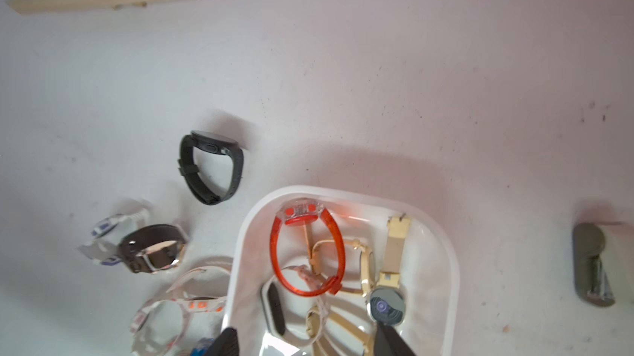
In this shot, the vertical image direction of the orange watch at (300,211) with respect to the storage box at (451,269) is up.
As seen in the photo, from the gripper the cream watch at (366,261) is off to the right.
On the horizontal axis of the image, the gripper is positioned relative to the storage box at (451,269) on the left.
For the orange watch at (300,211) to get to the storage box at (451,269), it must be dragged across the image to the right.
